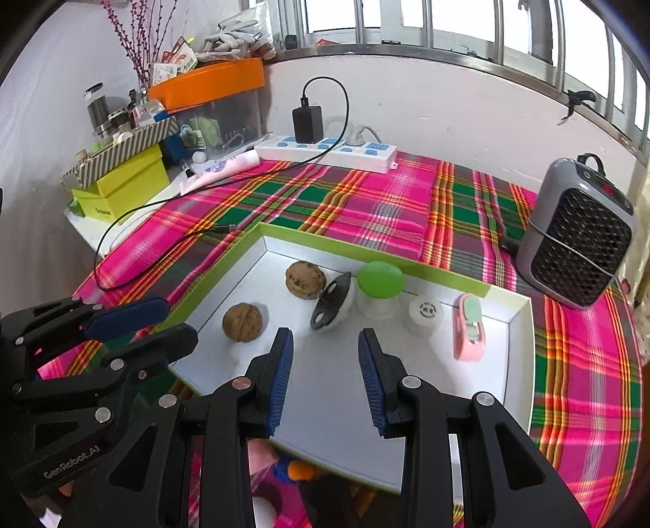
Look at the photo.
Q: Find which of the small white pot at x=422, y=314 and the orange-lidded bin at x=207, y=81 lies farther from the camera.
A: The orange-lidded bin.
Q: Quick one: depth of the spot at pixel x=458, y=260?
A: About 21.9 cm.
Q: Tell me if the spot at pixel x=506, y=205 is nearer to the camera than 70 cm. Write 1 for yes and 0 for no.
A: 1
Q: Under 16 cm from the camera, the spot at pixel x=172, y=345? Write 1 for yes and 0 for no.
A: 1
